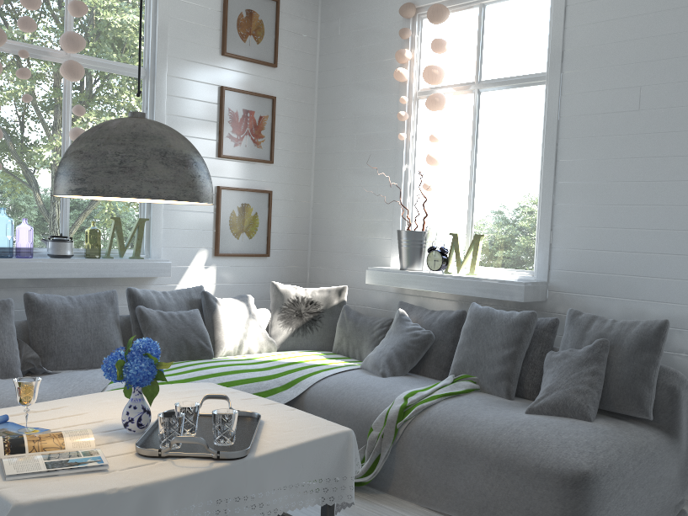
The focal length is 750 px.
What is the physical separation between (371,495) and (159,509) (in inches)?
85.5

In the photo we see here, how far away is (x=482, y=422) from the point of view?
159 inches

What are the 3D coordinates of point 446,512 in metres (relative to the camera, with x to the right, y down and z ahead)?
(0.55, 1.37, 3.97)

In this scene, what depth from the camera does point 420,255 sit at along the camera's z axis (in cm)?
571

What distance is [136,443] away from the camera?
260 centimetres

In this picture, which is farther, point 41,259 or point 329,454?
point 41,259

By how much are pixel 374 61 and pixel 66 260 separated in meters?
2.98

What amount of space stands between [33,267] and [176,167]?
2.84 metres

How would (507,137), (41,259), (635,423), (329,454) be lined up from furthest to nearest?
(507,137) > (41,259) > (635,423) > (329,454)

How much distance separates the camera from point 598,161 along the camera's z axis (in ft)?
16.0

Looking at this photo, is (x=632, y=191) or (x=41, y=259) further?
(x=41, y=259)

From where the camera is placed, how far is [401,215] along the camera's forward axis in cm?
611

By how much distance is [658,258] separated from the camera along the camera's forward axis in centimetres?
457

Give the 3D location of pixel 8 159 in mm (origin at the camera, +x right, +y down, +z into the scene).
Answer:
(-2278, -667, 5122)

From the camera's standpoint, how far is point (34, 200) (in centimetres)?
525

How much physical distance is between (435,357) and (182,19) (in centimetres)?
326

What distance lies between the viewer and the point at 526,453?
370 cm

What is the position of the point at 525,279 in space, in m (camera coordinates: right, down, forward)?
(1.29, 0.15, 5.27)

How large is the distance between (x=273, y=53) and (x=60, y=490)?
4.95m

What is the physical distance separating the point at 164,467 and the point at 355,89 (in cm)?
465

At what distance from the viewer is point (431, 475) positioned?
406 centimetres

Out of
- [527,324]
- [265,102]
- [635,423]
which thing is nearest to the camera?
[635,423]
